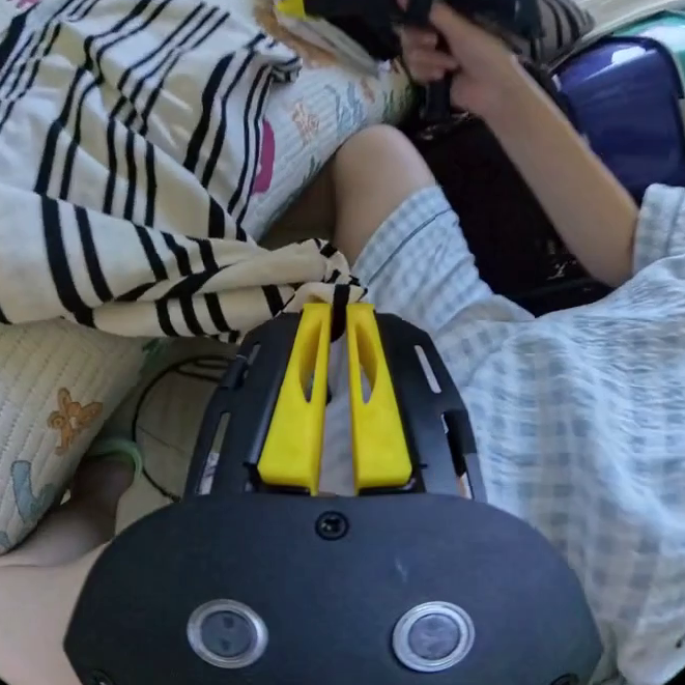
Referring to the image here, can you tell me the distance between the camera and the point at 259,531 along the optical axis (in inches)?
1.96

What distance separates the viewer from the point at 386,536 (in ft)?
0.163

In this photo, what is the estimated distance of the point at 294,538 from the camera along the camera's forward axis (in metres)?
0.049

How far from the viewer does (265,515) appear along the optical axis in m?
0.052

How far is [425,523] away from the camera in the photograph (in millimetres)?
51
